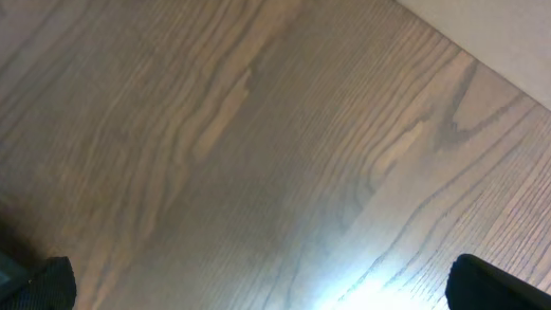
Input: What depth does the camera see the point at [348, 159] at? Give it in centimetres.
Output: Somewhere near 39.3 cm.
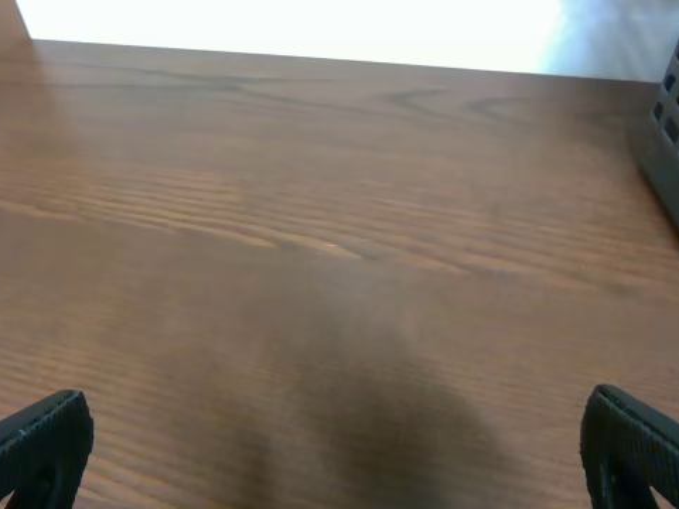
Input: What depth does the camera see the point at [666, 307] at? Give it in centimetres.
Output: Somewhere near 30.3 cm.
